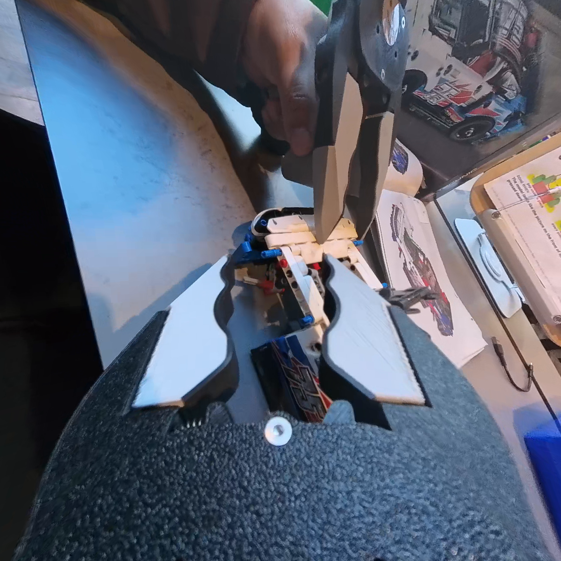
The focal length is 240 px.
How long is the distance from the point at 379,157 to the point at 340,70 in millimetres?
74

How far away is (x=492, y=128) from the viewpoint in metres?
0.341

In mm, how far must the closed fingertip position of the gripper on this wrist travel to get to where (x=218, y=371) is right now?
95

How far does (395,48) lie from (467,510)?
0.236 m

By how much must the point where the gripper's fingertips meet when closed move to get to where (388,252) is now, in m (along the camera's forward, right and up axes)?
(0.128, 0.129, 0.020)

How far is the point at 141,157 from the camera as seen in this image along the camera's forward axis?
0.582 ft

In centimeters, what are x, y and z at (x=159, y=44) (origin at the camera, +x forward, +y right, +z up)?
(21.4, -11.0, 21.4)

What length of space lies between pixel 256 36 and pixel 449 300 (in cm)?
39.8

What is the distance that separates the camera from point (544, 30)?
29.0 cm

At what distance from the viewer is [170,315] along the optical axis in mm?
88

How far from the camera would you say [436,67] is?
1.254 feet

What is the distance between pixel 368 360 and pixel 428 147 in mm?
480

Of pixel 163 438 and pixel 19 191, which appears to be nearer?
pixel 163 438

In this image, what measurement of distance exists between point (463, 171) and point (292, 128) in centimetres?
35.3

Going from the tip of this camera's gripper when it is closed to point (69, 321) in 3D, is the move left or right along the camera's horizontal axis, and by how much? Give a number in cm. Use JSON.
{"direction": "left", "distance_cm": 19.9}

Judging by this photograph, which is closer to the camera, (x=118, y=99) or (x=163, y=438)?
(x=163, y=438)

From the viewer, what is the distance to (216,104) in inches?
9.50

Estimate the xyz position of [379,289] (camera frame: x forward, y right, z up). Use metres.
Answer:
(0.199, 0.083, -0.007)

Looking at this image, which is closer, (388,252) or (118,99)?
(118,99)

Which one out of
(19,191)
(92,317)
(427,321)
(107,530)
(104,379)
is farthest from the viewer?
(427,321)

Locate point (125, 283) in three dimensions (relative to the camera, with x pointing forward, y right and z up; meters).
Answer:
(0.142, -0.094, -0.002)

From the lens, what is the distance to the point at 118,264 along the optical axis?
0.473 ft

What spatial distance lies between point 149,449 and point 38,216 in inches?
11.24

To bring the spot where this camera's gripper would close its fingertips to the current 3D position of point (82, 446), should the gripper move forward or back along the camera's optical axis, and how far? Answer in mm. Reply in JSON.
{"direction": "back", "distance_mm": 101}

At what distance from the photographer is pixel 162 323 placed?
0.084 meters

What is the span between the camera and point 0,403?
166 mm

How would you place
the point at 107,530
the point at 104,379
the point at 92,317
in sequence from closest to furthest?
the point at 107,530 → the point at 104,379 → the point at 92,317
